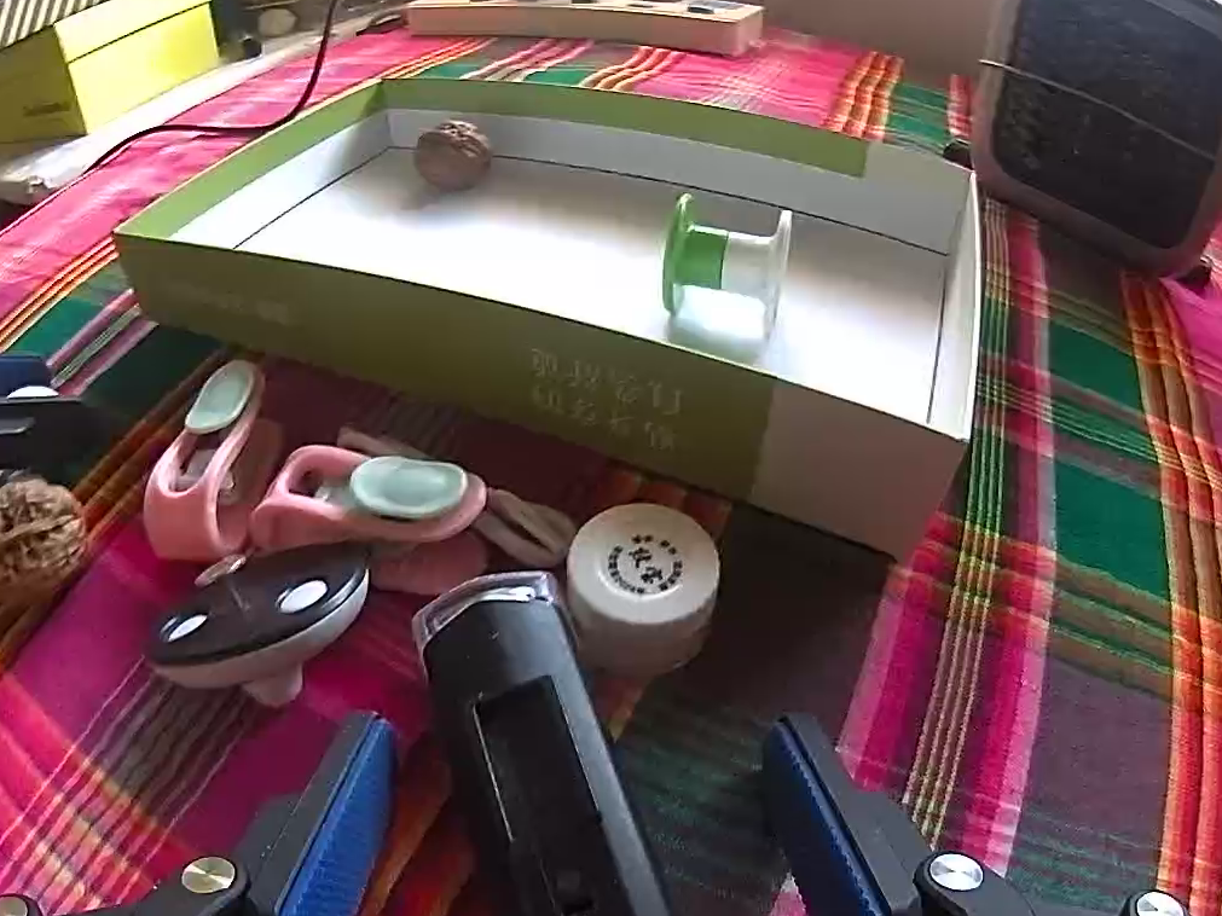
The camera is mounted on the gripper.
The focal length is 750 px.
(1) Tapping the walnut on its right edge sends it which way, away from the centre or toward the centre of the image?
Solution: away from the centre
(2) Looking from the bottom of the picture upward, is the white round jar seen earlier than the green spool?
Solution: yes
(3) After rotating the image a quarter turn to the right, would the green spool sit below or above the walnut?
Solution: below
